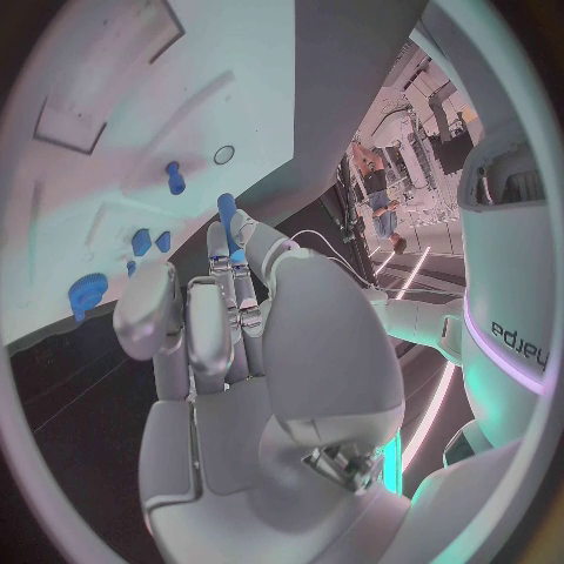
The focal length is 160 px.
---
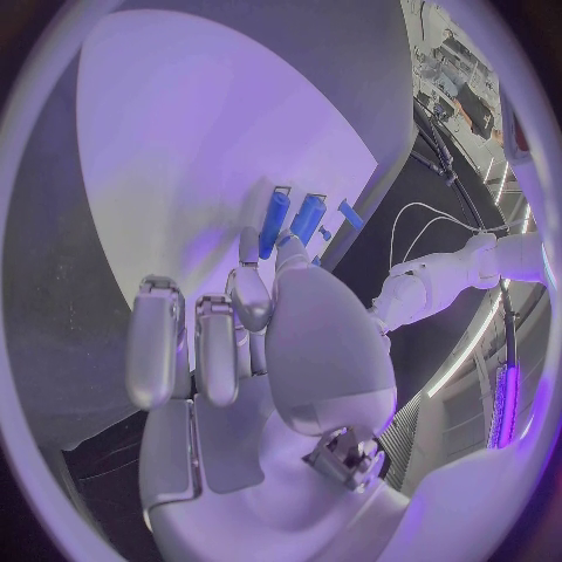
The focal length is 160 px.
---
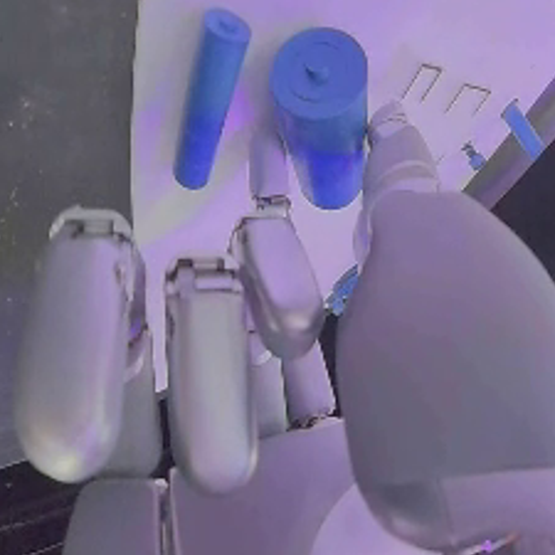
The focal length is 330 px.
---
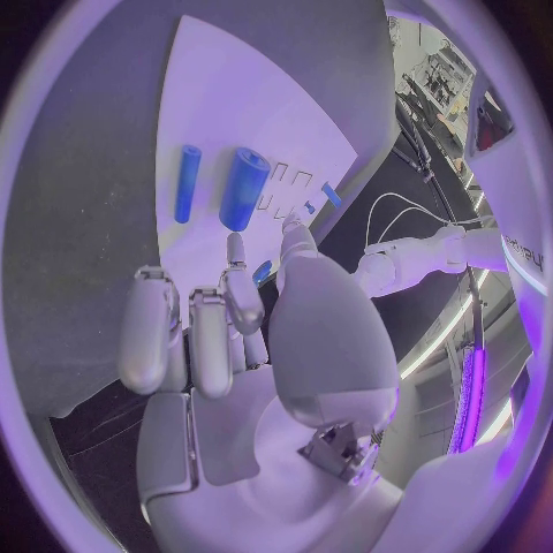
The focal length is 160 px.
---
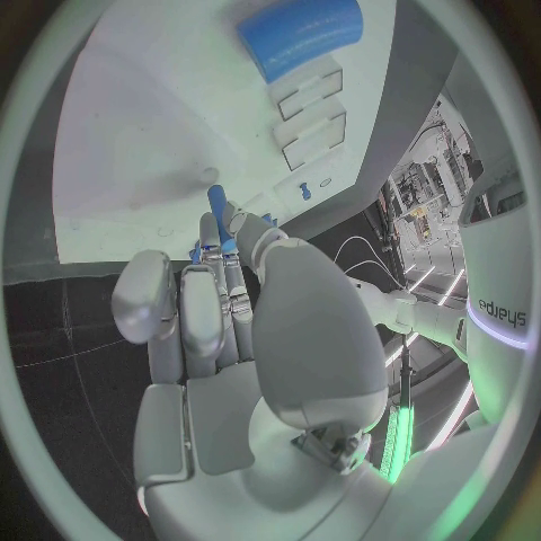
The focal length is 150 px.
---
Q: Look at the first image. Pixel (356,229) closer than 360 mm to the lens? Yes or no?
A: no
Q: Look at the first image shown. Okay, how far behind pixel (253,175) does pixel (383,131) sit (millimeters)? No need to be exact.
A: 1437 mm
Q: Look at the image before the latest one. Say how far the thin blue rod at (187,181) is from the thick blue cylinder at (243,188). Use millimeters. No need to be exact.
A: 46 mm
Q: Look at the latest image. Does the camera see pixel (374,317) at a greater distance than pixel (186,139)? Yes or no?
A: yes
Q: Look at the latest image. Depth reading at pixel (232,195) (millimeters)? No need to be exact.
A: 183 mm
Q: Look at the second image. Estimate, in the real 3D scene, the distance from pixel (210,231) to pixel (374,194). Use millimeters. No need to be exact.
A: 463 mm
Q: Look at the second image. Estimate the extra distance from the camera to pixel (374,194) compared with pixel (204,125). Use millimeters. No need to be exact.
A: 320 mm
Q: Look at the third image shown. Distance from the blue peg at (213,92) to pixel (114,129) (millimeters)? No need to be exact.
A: 42 mm
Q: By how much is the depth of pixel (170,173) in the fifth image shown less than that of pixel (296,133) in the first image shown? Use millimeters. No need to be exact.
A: 60 mm
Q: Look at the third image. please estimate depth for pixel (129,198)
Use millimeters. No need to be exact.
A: 130 mm
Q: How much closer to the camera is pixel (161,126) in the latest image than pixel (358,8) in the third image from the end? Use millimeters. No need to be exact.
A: 29 mm
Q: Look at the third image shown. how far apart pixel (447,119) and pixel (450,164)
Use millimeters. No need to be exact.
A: 104 mm
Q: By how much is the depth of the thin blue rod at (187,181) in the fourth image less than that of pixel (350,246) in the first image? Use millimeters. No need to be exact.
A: 566 mm
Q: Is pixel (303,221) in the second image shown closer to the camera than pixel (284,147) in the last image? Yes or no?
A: no
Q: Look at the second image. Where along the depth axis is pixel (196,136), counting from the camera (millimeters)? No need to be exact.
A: 61 mm
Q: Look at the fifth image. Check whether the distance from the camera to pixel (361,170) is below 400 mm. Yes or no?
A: yes
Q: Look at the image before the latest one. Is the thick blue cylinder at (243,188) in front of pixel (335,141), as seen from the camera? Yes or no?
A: yes
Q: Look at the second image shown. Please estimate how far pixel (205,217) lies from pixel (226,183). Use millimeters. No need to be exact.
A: 23 mm
